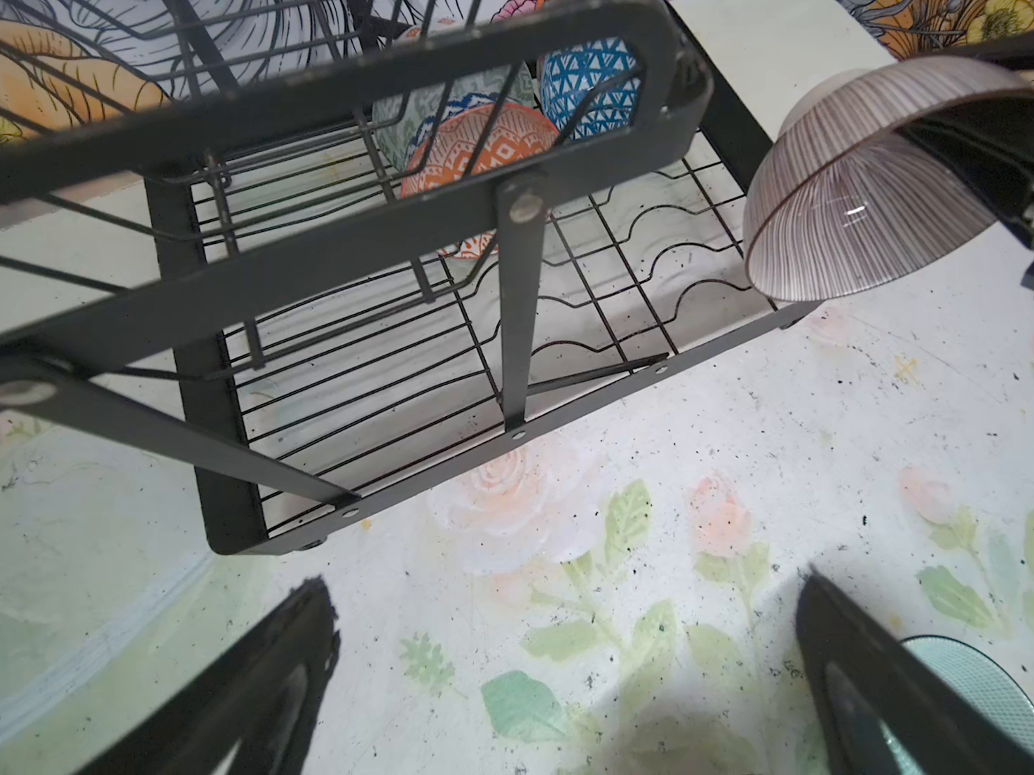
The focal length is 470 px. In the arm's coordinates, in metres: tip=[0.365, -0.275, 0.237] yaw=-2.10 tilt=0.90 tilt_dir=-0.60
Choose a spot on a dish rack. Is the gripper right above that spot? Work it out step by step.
Dish rack: pixel (371, 361)
Where the gripper would land: (533, 587)
Gap right in the picture ≈ -0.114 m
Gap up in the picture ≈ 0.132 m
Picture right, in the arm's axes = (cos(yaw), sin(yaw)) = (cos(-2.10), sin(-2.10)) = (-0.505, -0.863)
Picture up, in the arm's axes = (-sin(yaw), cos(yaw)) = (0.863, -0.505)
Move = gap right · picture right + gap up · picture up = -0.114 · (-0.505, -0.863) + 0.132 · (0.863, -0.505) = (0.171, 0.032) m
New position = tip + move = (0.365, -0.275) + (0.171, 0.032) = (0.536, -0.243) m
Length of the move = √(0.171² + 0.032²) = 0.174 m
Lined up (within 0.02 m)? 0.174 ≥ 0.02, so no
